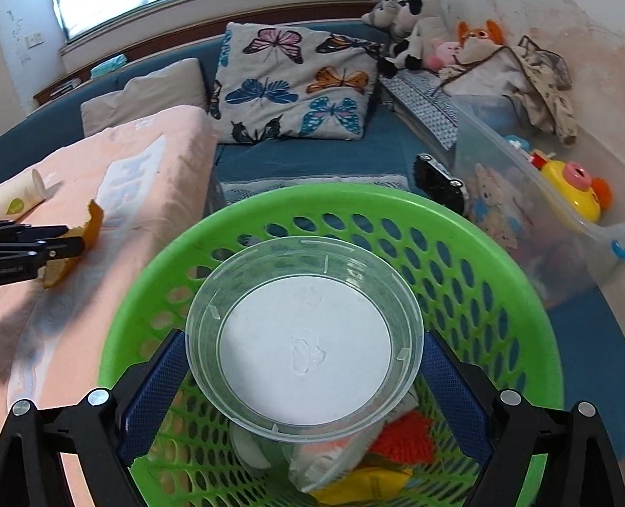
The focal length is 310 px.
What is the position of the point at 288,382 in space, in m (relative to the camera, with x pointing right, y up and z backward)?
(-0.010, -0.052, -0.116)

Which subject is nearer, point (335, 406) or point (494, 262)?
point (335, 406)

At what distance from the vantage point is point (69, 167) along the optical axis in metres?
0.390

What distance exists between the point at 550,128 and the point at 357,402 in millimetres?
738

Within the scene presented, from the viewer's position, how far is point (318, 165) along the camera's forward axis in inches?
33.45

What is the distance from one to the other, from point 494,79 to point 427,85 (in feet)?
0.823

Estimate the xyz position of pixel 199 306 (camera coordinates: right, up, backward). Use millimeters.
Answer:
(-50, -24, -129)

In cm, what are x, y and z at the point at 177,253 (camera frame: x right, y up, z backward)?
(-9.5, -0.1, -20.3)

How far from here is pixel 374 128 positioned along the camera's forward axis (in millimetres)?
988

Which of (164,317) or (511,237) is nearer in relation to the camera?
(164,317)

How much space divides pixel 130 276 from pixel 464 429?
237 mm

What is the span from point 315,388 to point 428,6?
45.72 inches

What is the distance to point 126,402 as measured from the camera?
6.7cm

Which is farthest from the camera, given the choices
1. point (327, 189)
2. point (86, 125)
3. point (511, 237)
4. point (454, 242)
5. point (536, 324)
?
point (86, 125)

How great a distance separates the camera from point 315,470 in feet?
0.582

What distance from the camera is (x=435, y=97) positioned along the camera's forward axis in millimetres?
755

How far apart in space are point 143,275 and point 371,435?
0.199m

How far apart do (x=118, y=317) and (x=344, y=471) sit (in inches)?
7.36

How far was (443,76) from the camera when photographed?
2.369 feet

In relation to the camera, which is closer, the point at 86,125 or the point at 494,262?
the point at 494,262

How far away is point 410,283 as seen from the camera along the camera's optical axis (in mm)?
257

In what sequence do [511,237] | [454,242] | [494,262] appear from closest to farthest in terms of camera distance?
1. [494,262]
2. [454,242]
3. [511,237]

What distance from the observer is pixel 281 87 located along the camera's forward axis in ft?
3.106
